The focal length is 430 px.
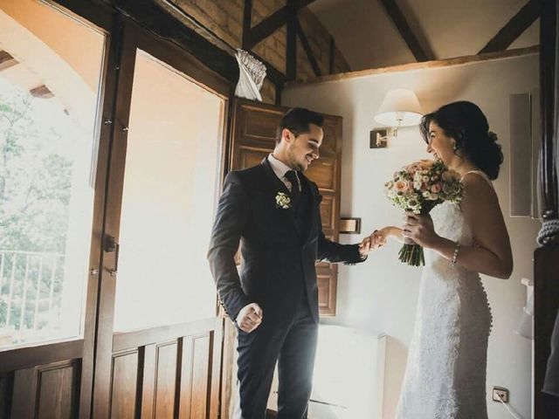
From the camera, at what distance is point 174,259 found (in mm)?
3346

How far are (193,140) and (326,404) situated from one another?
2139 millimetres

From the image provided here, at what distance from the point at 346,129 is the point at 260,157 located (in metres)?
0.82

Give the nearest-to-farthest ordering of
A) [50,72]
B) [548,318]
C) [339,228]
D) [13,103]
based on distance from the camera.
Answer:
[548,318] → [13,103] → [50,72] → [339,228]

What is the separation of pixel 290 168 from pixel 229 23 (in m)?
1.48

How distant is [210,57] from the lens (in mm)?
2748

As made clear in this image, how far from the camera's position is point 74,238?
2121mm

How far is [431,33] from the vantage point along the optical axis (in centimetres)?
405

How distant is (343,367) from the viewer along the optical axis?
2.89 metres

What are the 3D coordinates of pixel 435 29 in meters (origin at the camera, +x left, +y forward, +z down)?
(-1.44, 3.99, -1.67)

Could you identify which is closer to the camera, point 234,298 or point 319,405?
point 234,298

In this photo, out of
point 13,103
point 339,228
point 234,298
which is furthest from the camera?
point 339,228

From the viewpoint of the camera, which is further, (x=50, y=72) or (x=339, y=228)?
(x=339, y=228)

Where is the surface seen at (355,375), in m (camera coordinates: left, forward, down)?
(-0.51, 2.87, 1.10)

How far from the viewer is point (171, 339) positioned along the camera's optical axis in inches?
99.6

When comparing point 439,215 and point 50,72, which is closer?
point 439,215

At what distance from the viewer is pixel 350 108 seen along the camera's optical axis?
3.41 m

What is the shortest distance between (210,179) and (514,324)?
2.22 meters

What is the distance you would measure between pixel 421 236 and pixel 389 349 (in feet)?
5.70

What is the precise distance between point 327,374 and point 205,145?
180cm

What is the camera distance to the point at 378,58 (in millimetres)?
4496

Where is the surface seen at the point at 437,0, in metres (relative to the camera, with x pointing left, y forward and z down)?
(-1.36, 3.74, -1.81)

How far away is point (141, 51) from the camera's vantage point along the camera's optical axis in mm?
2309
